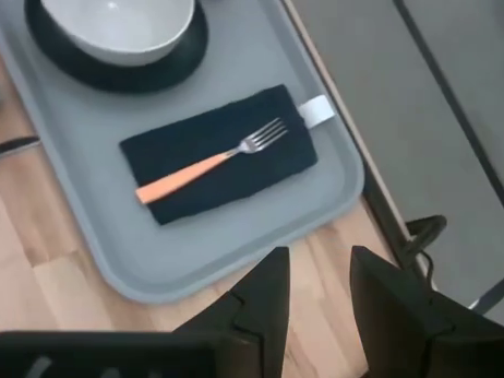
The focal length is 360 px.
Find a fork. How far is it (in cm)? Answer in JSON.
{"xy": [152, 191], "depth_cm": 39.7}
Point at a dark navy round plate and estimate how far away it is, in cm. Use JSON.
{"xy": [147, 78], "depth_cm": 40.8}
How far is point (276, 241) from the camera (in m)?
0.436
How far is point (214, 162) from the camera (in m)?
0.436
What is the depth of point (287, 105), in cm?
48.7
